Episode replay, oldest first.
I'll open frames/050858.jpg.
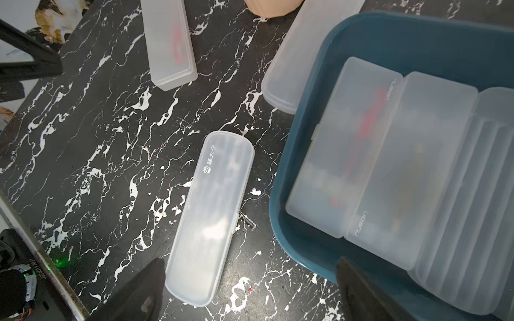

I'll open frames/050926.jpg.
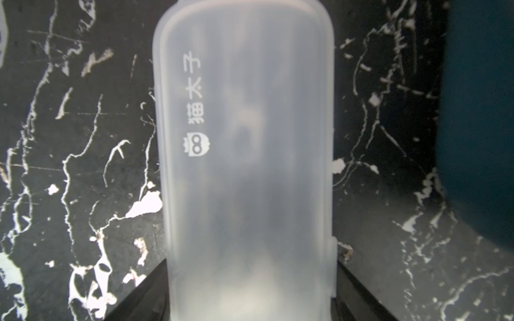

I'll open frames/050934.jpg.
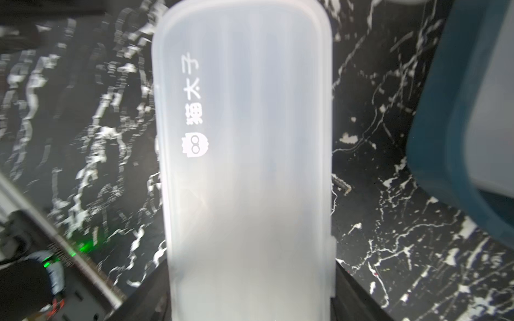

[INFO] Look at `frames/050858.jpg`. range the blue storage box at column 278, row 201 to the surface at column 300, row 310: 145 mm
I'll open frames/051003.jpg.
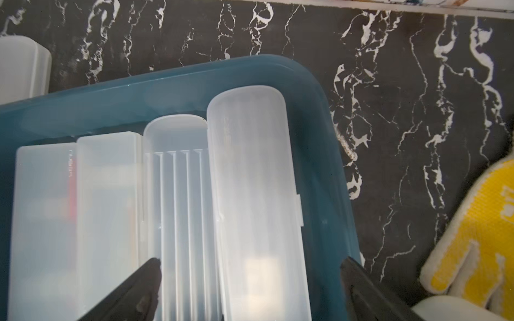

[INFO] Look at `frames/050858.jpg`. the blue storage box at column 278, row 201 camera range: 177 mm
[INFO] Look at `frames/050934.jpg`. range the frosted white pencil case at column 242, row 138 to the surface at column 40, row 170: 326 mm
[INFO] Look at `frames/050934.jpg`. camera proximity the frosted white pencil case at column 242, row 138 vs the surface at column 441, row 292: the frosted white pencil case at column 242, row 138
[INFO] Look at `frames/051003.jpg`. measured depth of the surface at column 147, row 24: 232 mm
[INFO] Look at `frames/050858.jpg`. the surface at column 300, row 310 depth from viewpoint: 224 mm
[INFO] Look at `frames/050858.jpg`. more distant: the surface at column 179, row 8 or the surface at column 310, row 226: the surface at column 179, row 8
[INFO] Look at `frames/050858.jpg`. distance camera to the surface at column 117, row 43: 330 mm
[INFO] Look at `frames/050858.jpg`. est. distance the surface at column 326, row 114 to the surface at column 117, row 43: 387 mm
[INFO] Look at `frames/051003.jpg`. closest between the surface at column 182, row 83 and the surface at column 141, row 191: the surface at column 182, row 83
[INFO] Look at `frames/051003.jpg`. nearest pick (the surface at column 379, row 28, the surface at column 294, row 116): the surface at column 294, row 116
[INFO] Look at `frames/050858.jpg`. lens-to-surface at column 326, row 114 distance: 226 mm
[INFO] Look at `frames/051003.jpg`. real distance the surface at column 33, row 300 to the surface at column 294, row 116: 308 mm
